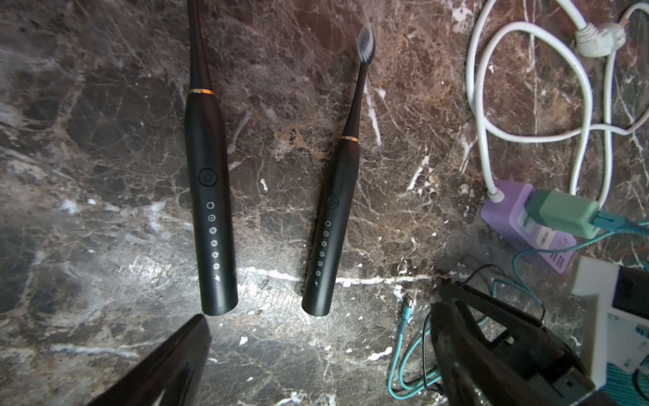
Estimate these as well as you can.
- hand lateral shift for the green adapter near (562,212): right 237 millimetres
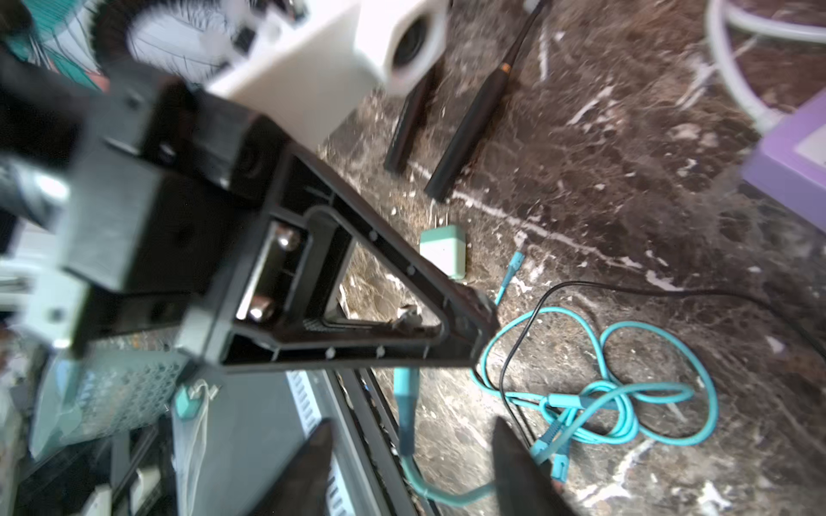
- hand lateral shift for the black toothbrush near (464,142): right 53 millimetres
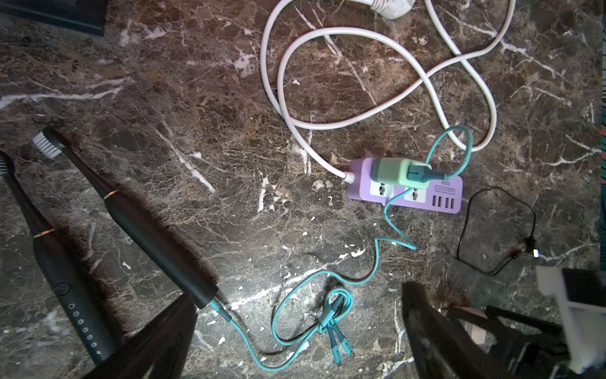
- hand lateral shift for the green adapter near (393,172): right 98 millimetres
